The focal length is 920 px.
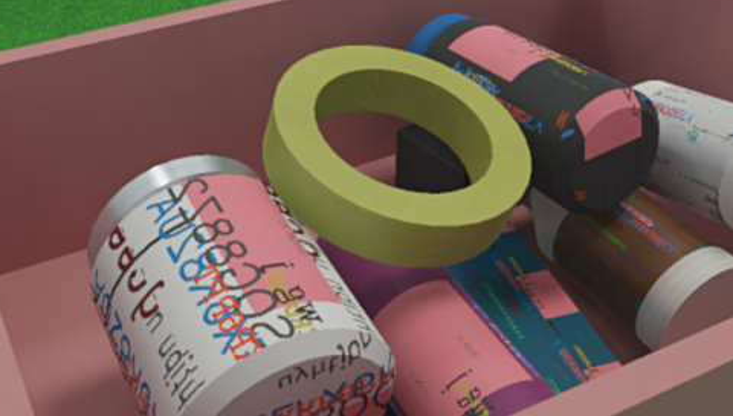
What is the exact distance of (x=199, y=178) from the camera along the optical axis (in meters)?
0.348

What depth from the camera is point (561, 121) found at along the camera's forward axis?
39.9 cm

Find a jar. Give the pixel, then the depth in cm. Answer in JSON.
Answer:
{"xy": [555, 110], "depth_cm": 40.4}

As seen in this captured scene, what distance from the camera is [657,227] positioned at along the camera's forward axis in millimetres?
424

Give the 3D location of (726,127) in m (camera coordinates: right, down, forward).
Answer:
(0.157, -0.035, 0.416)

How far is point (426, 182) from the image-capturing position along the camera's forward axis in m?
0.506

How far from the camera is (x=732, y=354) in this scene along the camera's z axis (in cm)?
27.4

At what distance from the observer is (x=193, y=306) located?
1.006 ft

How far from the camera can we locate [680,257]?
409 millimetres

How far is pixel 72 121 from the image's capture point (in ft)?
1.460
